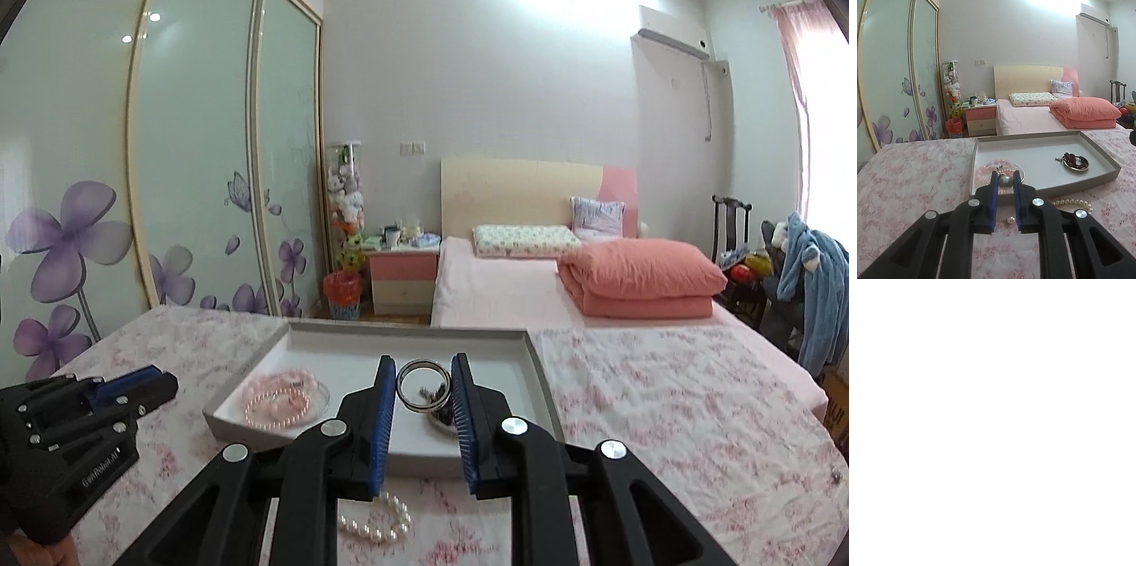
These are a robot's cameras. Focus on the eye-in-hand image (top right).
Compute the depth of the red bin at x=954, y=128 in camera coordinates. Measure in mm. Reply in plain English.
The estimated depth of the red bin at x=954, y=128 from the camera is 2019 mm.
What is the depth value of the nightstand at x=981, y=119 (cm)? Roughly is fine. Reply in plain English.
The depth of the nightstand at x=981, y=119 is 210 cm.
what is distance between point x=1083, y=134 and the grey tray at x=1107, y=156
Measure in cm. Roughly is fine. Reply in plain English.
The distance from point x=1083, y=134 to the grey tray at x=1107, y=156 is 13 cm.
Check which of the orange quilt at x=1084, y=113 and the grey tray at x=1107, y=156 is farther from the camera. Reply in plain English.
As for the orange quilt at x=1084, y=113 and the grey tray at x=1107, y=156, the farther away is the orange quilt.
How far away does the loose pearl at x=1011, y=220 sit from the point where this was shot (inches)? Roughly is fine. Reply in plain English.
The depth of the loose pearl at x=1011, y=220 is 8 in.
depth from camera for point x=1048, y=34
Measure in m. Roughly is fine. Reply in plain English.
The range from the camera to point x=1048, y=34 is 1.82 m.
